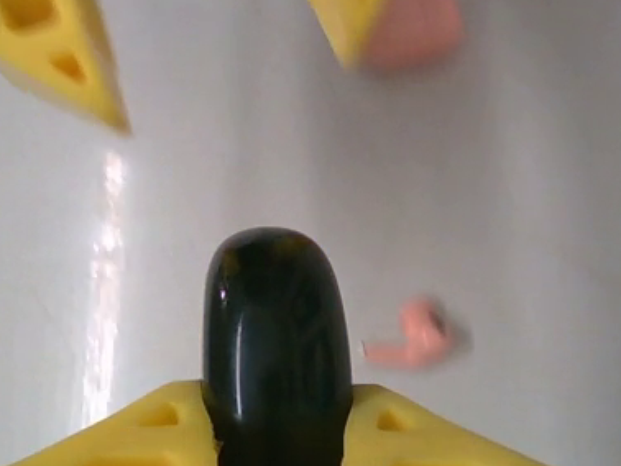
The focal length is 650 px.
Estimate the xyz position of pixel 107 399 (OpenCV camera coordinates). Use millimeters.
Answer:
(-78, 64, 247)

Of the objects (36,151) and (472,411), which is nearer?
(472,411)

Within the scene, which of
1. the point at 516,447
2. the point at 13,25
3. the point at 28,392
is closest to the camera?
the point at 13,25

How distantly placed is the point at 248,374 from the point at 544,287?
17.7 centimetres

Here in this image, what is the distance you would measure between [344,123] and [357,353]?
9.2 cm

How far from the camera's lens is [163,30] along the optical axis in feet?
0.952

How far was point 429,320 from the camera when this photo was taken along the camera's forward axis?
8.86 inches

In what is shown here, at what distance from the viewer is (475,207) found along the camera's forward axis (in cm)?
24.5

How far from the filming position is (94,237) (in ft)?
0.875

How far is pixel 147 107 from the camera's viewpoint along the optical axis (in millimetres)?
280

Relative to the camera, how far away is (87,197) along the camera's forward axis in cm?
27.2

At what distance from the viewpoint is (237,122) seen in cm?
27.1

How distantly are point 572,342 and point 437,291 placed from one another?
0.048 m

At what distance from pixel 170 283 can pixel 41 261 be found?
2.34 inches

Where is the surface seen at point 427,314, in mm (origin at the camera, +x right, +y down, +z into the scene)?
(40, 28, 228)

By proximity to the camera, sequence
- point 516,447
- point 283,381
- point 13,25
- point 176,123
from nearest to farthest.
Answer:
point 283,381 < point 13,25 < point 516,447 < point 176,123

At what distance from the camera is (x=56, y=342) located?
257 mm

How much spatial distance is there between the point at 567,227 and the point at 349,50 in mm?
141

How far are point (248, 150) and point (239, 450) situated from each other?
0.648 feet

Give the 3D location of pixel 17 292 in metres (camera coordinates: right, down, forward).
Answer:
(-0.123, 0.025, 0.265)

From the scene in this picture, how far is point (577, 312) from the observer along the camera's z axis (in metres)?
0.230

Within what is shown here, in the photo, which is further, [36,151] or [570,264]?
[36,151]

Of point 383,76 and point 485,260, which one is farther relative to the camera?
point 383,76
